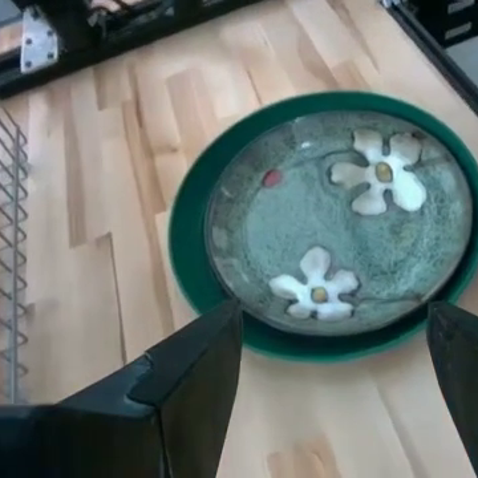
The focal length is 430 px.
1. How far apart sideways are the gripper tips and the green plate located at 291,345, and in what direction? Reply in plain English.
That's 15 millimetres left.
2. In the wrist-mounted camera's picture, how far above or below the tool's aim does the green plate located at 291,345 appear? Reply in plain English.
Target offset 112 millimetres down.
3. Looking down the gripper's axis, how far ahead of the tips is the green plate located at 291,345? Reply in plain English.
About 157 millimetres.
